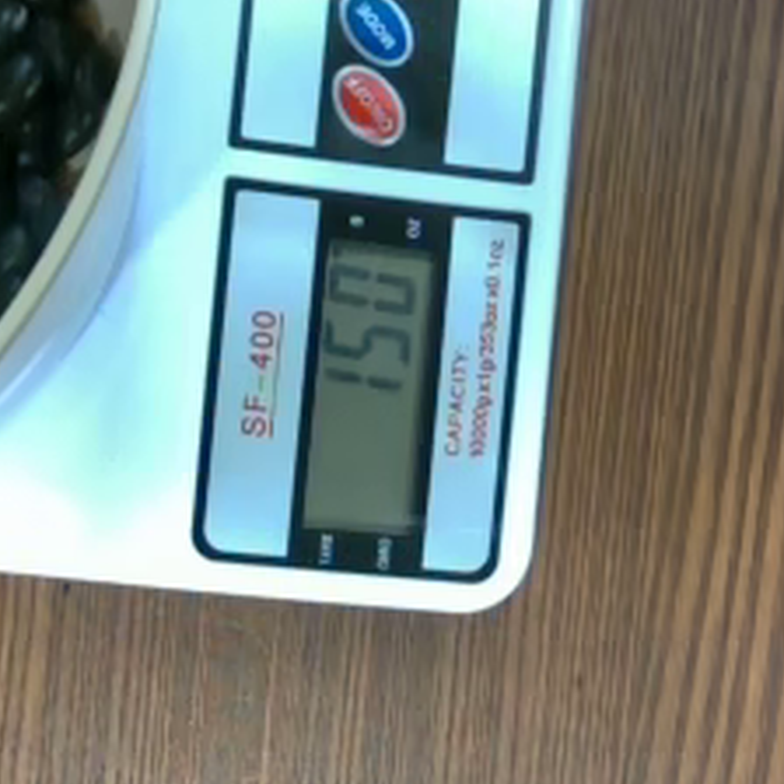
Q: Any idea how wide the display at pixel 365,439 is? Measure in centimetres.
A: 1.9
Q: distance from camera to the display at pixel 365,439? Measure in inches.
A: 8.0
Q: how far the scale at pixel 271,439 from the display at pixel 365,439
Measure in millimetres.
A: 17
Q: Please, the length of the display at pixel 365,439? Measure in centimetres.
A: 5.1
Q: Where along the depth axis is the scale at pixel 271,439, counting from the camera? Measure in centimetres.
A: 20.2
